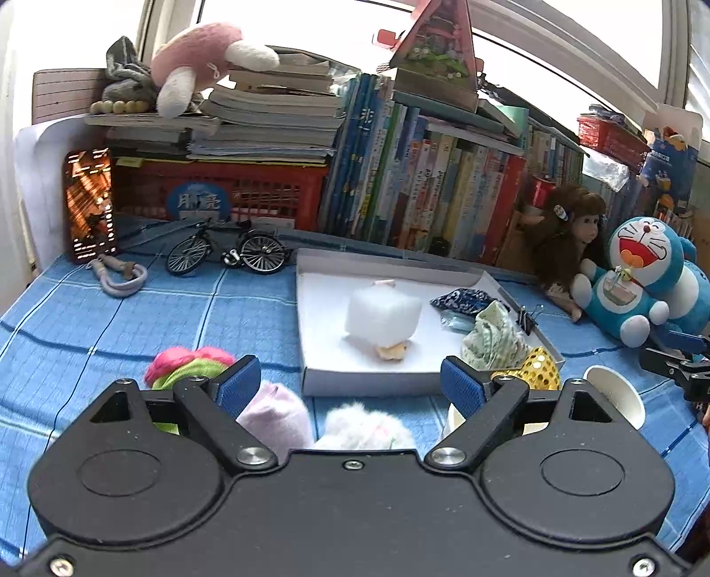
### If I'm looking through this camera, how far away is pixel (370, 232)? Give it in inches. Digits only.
22.7

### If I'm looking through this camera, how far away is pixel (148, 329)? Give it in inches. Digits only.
11.3

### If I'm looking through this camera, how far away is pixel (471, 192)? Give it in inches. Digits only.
23.0

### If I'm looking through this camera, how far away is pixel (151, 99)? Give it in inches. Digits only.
14.9

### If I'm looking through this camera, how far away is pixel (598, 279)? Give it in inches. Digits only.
19.8

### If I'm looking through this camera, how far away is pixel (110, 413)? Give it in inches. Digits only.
2.8

